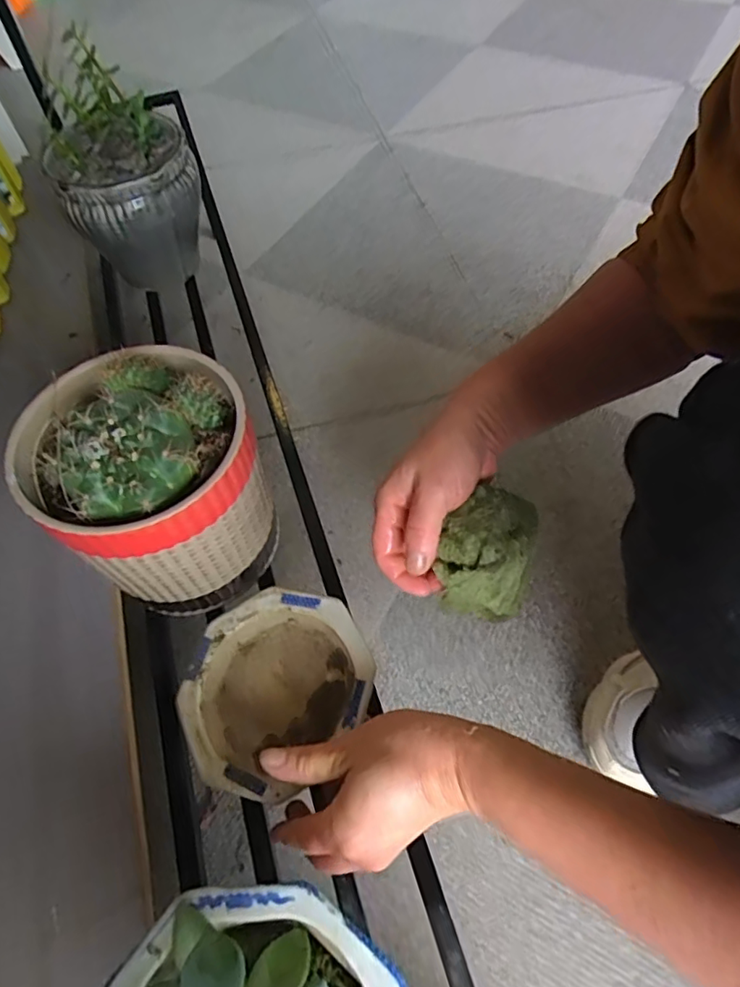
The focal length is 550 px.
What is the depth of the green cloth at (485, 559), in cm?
34.0
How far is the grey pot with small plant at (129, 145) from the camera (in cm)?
54.7
